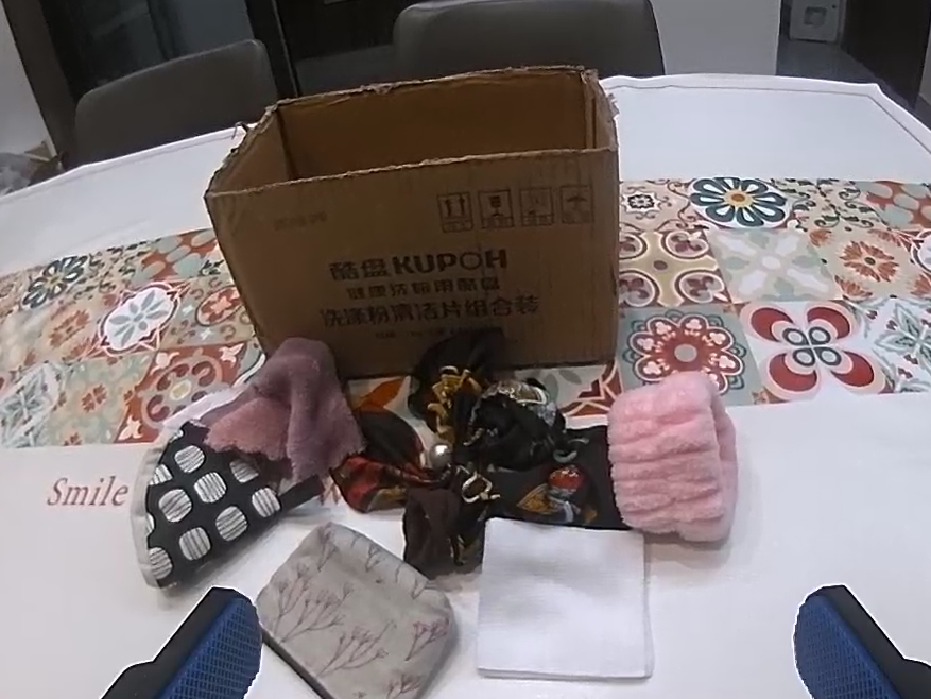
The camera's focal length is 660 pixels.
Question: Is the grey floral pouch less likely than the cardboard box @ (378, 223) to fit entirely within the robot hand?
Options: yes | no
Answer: no

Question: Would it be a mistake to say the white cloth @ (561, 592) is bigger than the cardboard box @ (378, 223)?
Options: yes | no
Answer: yes

